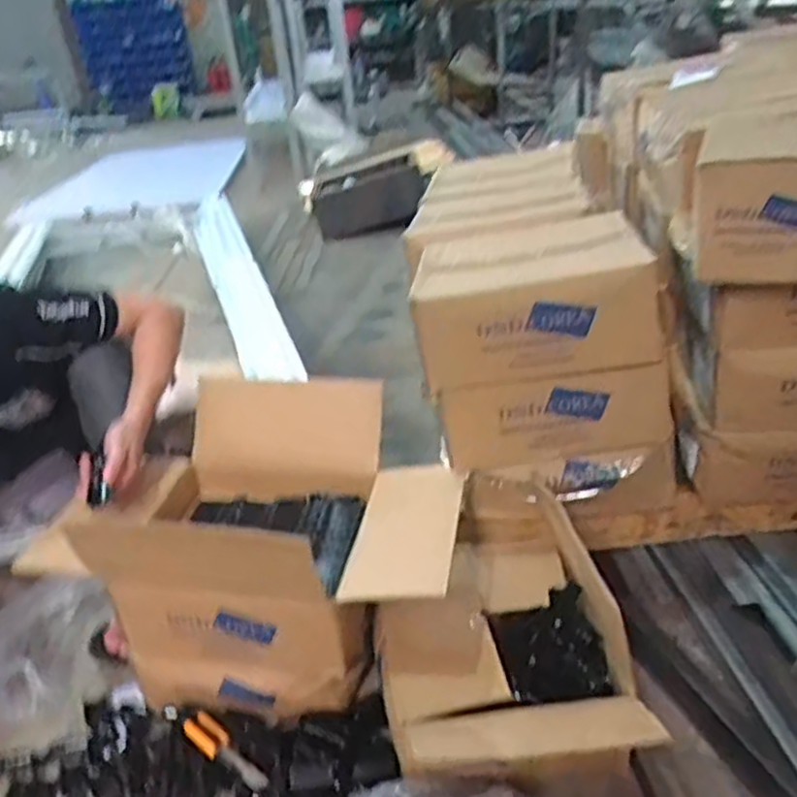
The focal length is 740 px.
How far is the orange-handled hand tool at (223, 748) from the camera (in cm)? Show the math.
Edge pixels: (188, 716), (262, 790)
True span parallel to the image plane: about 13.7 cm
Span in the image = sqrt((262 - 188)^2 + (790 - 716)^2) = 105 px
Distance from the camera = focal length * true span / span in the image = 740 * 13.7 / 105 = 96.6 cm
